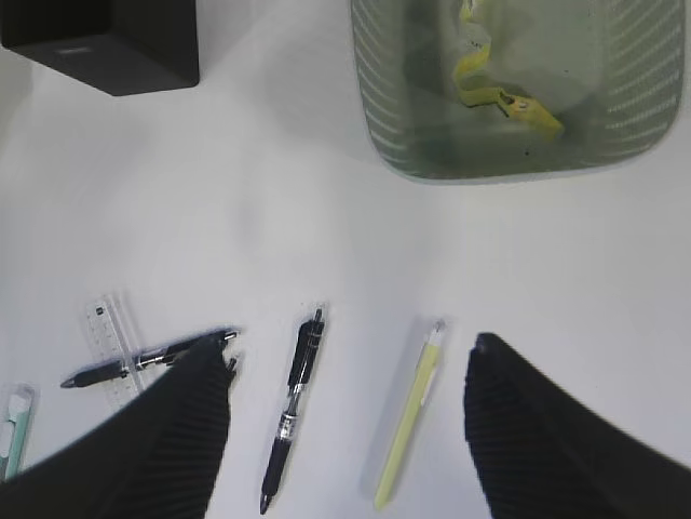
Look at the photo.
How far left/right must the TCP travel to sit in line with the yellow pen at x=428, y=361? (Unit: cm) Leave out the unit. Use signs: + is right.
Answer: 5.8
vertical offset of the yellow pen at x=428, y=361 from the tool axis in the gripper's own frame? (Unit: cm) Leave out the unit. Count down as positive.
Answer: 13.9
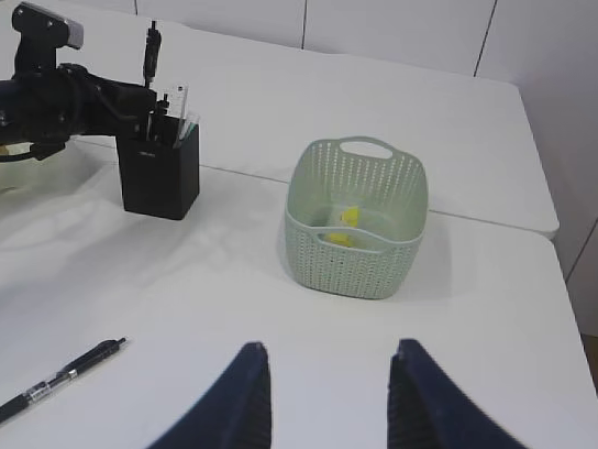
How far left/right must the TCP travel to sit in line with the black pen at x=109, y=347? (Unit: cm) Leave out the unit. Count right as positive.
Answer: -19.4
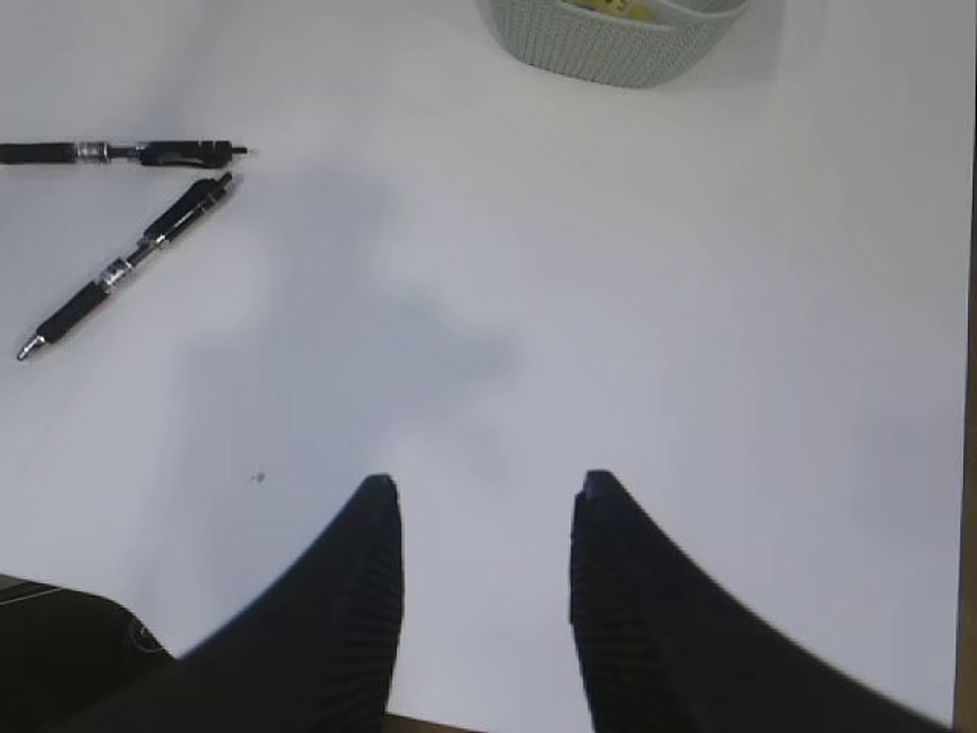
How far left/right must the TCP travel to sit in line with the pen holder at x=568, y=38? (Unit: cm) Leave out the unit. Positive means right.
Answer: 5.5
